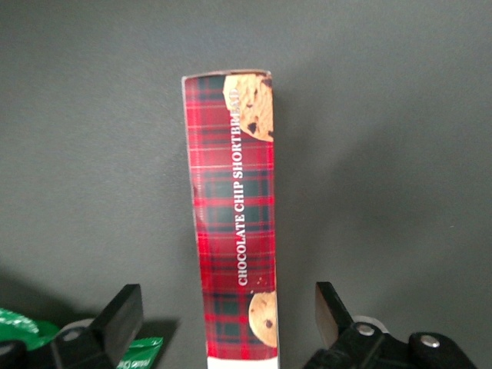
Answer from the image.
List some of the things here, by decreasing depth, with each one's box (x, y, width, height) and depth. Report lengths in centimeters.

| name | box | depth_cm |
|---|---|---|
| green snack packet | [0, 308, 59, 43] | 21.6 |
| red plaid cookie box | [182, 70, 96, 299] | 13.5 |

